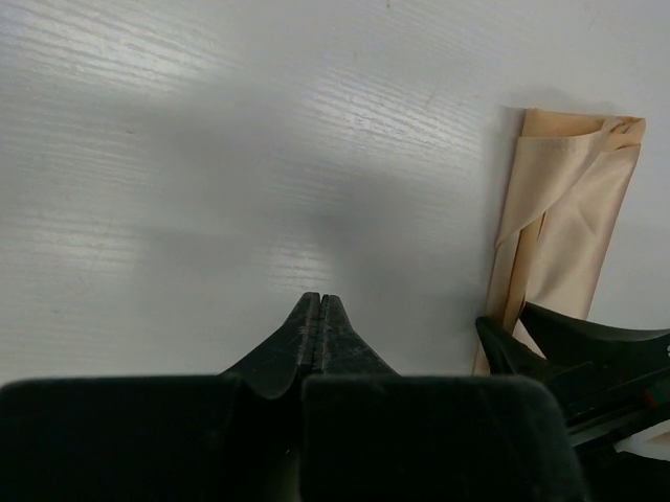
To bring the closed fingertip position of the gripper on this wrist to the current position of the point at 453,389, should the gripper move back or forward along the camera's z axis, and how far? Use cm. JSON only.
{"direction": "back", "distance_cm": 11.6}

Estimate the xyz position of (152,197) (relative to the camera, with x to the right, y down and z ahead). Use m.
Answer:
(-0.086, -0.028, 0.188)

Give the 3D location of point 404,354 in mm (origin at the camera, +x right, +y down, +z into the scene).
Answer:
(43, 63, 266)

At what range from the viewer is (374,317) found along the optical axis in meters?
0.249

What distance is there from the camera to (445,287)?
0.259 metres

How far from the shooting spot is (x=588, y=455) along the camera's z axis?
15.3 centimetres

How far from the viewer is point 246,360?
0.087 metres

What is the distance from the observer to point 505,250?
260 mm

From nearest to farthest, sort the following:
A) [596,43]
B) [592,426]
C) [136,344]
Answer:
[592,426], [136,344], [596,43]

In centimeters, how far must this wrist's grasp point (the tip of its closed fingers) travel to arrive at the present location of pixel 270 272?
7.5

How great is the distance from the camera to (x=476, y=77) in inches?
8.60

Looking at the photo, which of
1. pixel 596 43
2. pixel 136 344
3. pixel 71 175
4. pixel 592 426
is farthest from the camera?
pixel 596 43

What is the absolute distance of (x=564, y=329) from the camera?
0.237 m

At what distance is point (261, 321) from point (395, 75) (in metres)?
0.147

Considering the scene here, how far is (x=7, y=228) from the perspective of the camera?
174mm

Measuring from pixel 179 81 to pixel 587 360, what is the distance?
0.814ft

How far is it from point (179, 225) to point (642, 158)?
0.298 m

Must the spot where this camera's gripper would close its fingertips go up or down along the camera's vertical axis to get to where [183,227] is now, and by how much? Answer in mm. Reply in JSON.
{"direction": "up", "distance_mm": 30}

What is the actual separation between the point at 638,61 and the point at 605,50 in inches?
1.09

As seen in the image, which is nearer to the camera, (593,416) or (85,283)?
(593,416)

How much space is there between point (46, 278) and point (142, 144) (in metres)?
0.076

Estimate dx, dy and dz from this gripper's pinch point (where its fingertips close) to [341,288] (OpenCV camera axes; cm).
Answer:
(0.8, 0.2, 8.6)

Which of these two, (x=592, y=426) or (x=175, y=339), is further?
(x=175, y=339)

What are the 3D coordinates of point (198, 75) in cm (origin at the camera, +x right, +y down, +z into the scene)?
(-6.1, -7.9, 17.8)

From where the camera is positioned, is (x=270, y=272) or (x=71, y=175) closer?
(x=71, y=175)

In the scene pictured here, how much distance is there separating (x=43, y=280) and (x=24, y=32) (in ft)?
0.335

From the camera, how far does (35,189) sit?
0.172 m
